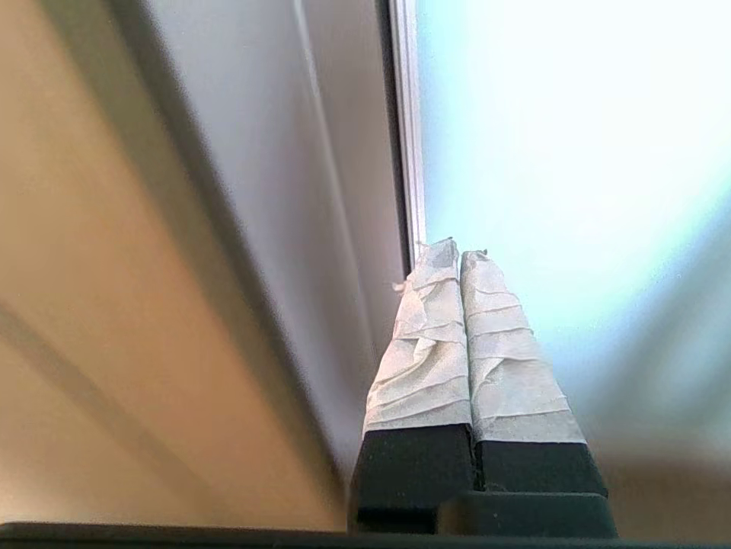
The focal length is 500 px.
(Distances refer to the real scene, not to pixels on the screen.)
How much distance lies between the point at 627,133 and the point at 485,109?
0.112 meters

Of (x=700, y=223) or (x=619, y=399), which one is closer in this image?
(x=700, y=223)

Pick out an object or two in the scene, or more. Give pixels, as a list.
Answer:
- glass [604,152]

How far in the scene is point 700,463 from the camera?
2.431 feet

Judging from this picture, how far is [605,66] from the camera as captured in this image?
1.071ft

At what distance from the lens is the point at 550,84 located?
13.45 inches

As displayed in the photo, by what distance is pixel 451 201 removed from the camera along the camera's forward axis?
1.408ft

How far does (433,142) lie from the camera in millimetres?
387

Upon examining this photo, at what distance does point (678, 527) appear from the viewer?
0.701 m

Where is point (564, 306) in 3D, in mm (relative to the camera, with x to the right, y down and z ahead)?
(218, 35, 520)

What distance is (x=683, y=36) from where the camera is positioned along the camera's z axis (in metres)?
0.305

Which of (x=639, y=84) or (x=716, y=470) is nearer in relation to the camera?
(x=639, y=84)

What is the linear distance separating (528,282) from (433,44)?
0.264 m

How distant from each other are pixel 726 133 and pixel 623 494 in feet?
2.020

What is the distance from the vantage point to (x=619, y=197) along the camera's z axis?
40.5cm

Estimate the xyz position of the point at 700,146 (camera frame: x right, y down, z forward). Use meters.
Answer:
(0.260, -0.100, 0.361)

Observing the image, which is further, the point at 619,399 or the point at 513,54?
the point at 619,399

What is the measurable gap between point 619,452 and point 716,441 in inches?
5.70
